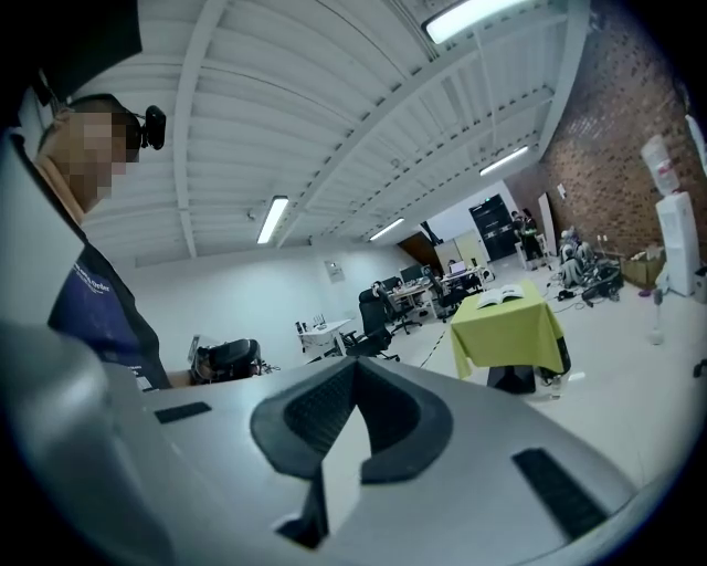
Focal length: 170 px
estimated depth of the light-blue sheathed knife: no light-blue sheathed knife in view
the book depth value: 3.0 feet
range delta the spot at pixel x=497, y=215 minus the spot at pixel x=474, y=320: 19.2 feet
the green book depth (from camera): green book not visible
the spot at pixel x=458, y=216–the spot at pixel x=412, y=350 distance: 25.1 feet
